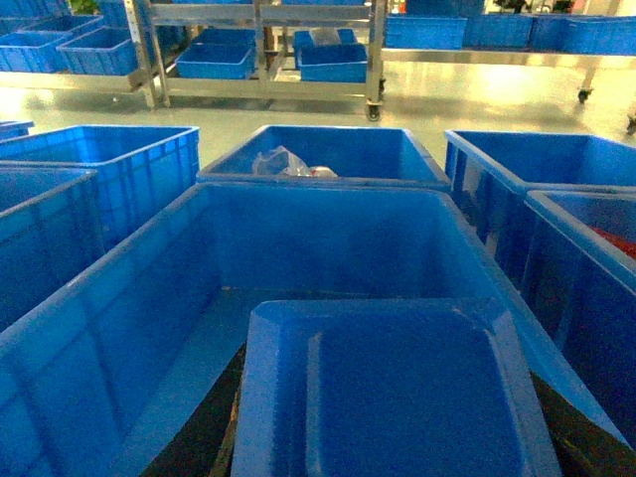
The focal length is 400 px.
Based on this photo, what's the distance between the surface at (173, 168) and the surface at (181, 180)? Tell me briefly. -> Just about 4.5 cm.
What is the Euclidean distance between the surface at (414, 229) and the surface at (565, 306)? Tell me briefly. -> Around 18.8 cm, point to point.
Find which of the surface at (385, 439) and the surface at (181, 180) lies farther from the camera. Tell me briefly. -> Probably the surface at (181, 180).
With the surface at (565, 306) as zero, what's the depth of the surface at (173, 168)? Tell me briefly. -> 42.6 cm more distance.
What's the camera's distance to the surface at (414, 229)? Tell me briefly. -> 51.0 cm or so.
